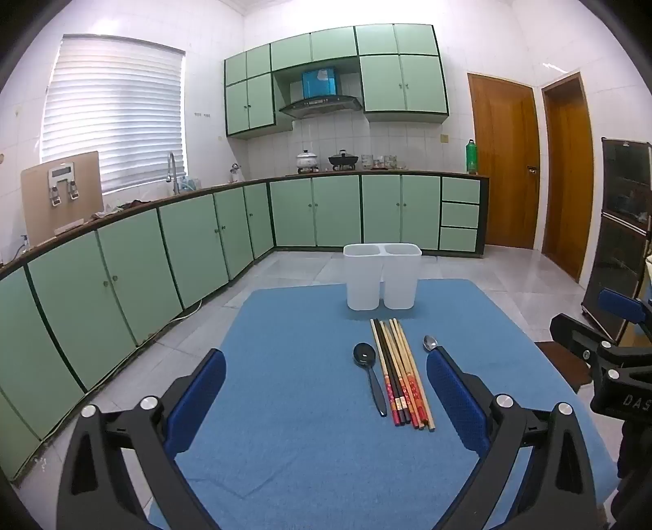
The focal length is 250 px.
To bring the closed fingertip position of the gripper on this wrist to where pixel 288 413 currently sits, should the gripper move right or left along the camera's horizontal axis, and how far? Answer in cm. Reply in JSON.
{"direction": "left", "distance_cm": 4.8}

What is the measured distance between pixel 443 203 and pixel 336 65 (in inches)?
69.44

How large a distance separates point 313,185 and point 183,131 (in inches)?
54.72

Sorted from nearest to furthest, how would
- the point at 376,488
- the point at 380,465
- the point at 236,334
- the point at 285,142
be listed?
the point at 376,488
the point at 380,465
the point at 236,334
the point at 285,142

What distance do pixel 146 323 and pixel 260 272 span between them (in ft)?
3.640

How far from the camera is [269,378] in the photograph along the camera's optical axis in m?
0.345

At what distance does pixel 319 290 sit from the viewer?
598 mm

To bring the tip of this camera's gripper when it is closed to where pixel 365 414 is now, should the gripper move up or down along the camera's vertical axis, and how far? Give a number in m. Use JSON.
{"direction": "down", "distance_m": 0.136}

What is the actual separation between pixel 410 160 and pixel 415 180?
56.7cm

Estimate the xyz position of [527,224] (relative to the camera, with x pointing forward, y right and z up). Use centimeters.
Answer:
(219.1, 238.0, 62.7)

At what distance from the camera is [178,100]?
1569 mm

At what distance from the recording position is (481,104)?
1.816 m

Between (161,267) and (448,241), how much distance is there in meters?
2.271

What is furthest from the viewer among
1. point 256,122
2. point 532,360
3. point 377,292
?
point 256,122

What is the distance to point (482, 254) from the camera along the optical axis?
2036 mm

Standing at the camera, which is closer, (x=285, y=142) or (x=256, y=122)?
(x=256, y=122)

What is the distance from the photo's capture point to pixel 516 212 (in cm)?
219.3

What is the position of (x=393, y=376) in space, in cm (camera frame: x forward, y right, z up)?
(33.0, 9.7, -14.2)

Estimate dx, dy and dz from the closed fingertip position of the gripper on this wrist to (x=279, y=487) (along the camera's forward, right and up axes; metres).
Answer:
(0.057, -0.049, -0.183)

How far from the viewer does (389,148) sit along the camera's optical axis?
235.5cm

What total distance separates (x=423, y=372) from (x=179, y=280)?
1495mm

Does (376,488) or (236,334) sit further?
(236,334)

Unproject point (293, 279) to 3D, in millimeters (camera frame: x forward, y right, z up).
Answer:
(1930, -253, -15)

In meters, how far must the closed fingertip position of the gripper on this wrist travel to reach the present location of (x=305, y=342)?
0.301

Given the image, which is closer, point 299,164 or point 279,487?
point 279,487

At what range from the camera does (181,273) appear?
1.395 metres

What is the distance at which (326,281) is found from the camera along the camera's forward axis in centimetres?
183.9
